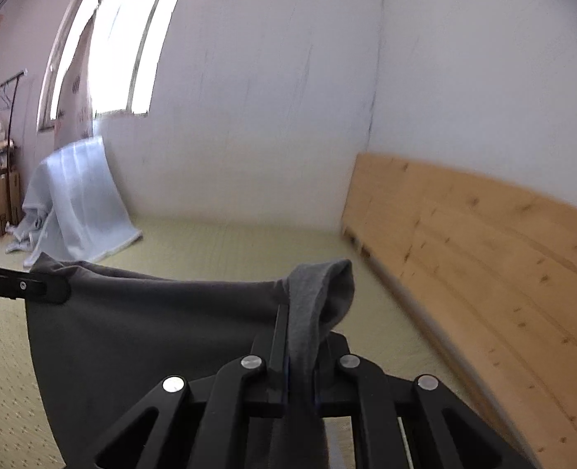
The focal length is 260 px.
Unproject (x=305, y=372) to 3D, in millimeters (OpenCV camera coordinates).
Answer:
(5, 46, 77)

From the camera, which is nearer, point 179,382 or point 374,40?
point 179,382

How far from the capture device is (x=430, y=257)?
1.962 feet

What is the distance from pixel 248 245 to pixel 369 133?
0.80m

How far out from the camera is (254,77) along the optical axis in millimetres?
1042

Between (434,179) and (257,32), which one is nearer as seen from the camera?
(434,179)

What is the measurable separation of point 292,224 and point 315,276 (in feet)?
3.91

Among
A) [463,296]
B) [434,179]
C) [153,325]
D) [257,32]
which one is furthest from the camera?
[257,32]

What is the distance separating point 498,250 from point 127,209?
4.895 feet

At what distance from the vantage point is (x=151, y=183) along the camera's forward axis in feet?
3.74

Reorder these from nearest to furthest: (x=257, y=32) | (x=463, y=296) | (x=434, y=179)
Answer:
(x=463, y=296) → (x=434, y=179) → (x=257, y=32)

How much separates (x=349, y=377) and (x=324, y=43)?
1384 millimetres

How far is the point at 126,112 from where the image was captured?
100.9 centimetres

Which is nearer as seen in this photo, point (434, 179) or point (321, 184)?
point (434, 179)

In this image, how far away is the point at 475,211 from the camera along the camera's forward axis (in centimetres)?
44.9

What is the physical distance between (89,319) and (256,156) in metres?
1.13

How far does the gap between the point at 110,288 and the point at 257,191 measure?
3.637ft

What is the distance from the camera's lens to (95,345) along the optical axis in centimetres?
12.0

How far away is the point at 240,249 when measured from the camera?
97.5 centimetres

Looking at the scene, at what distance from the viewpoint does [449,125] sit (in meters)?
0.60

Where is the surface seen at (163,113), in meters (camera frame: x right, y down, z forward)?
(-0.619, -0.601, 1.045)

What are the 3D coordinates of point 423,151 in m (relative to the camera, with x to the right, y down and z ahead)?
(0.452, -0.286, 0.737)

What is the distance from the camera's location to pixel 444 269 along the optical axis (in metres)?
0.54
